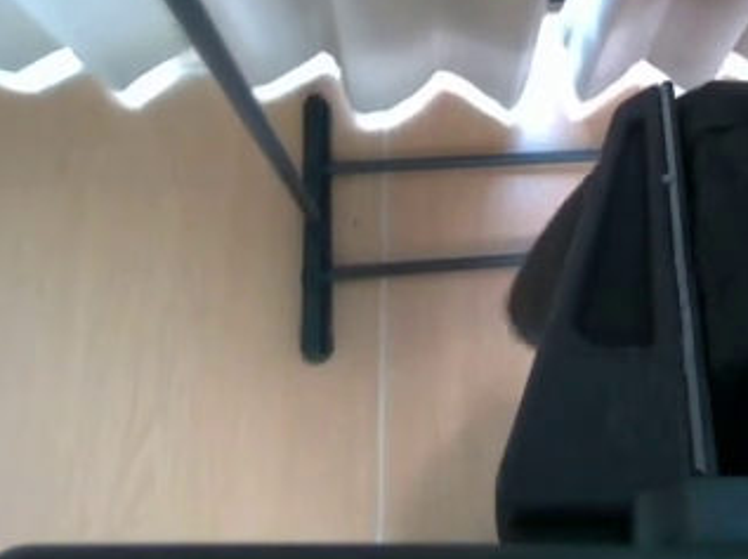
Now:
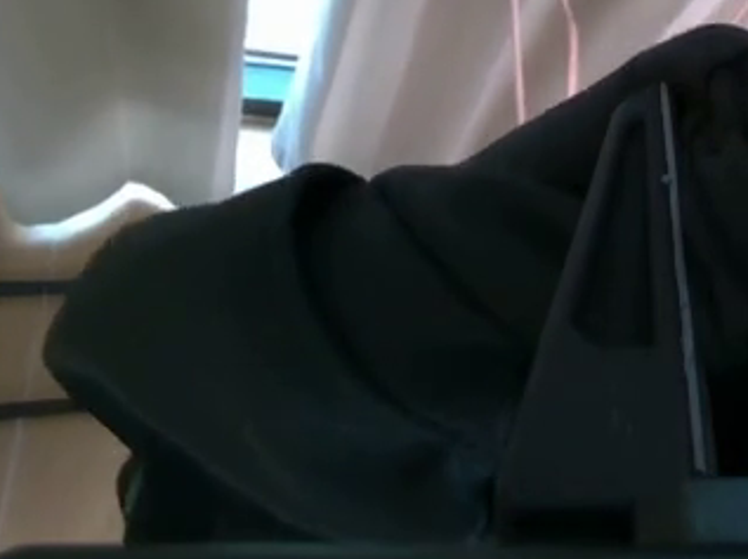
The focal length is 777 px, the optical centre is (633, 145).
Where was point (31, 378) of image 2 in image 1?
[387, 245]
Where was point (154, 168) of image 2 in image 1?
[460, 58]
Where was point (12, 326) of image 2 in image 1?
[365, 199]
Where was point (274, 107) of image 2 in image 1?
out of view
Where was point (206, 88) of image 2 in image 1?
out of view
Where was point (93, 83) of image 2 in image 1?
out of view
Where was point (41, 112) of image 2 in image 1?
[382, 3]
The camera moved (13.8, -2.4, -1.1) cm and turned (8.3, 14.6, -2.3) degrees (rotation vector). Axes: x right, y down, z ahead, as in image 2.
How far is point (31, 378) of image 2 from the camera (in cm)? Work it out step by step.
Match in image 1: (387, 245)
Lens distortion: too large to triangulate
Depth by eye: about 102.6 cm
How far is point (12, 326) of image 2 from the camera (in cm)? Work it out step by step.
Match in image 1: (365, 199)
Lens distortion: too large to triangulate
Depth by eye: about 104.3 cm
